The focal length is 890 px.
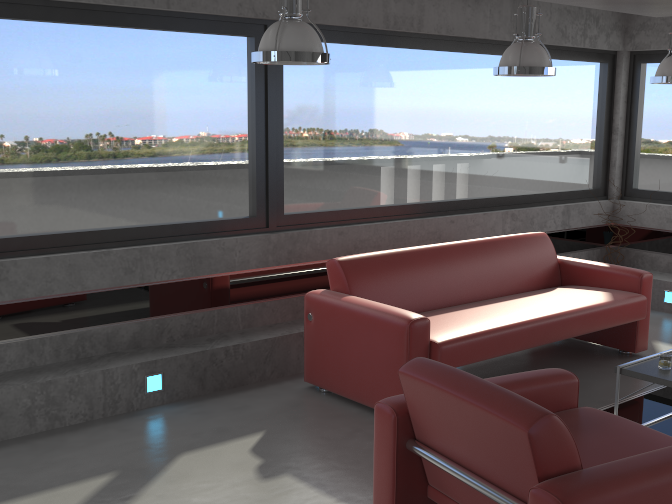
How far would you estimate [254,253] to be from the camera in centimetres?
634

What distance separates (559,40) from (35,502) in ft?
20.1

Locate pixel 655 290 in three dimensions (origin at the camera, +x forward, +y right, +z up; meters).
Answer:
(8.34, 3.05, -0.37)

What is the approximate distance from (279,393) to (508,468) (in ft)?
9.75

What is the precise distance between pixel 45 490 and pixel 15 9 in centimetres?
272

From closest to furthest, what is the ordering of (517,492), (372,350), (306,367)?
(517,492) → (372,350) → (306,367)

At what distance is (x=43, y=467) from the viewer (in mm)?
4664

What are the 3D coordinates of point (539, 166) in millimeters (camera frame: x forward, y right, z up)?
(8458, 1952, 819)

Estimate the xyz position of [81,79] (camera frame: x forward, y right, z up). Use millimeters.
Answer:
(5547, -1561, 1058)

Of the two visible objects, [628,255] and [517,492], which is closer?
[517,492]

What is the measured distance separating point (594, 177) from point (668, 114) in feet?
3.07

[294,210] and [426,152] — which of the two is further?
[426,152]

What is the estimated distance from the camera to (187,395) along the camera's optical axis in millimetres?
5765

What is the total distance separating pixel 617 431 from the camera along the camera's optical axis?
374cm

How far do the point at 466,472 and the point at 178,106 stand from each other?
3.58 m

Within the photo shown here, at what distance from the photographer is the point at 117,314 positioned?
226 inches

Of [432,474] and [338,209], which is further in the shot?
[338,209]

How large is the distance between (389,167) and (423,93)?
0.70 meters

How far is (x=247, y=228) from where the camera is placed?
20.9 ft

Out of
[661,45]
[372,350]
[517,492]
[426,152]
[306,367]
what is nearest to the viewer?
[517,492]

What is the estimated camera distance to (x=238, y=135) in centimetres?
631

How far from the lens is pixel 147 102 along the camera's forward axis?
19.2ft

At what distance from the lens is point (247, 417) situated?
213 inches
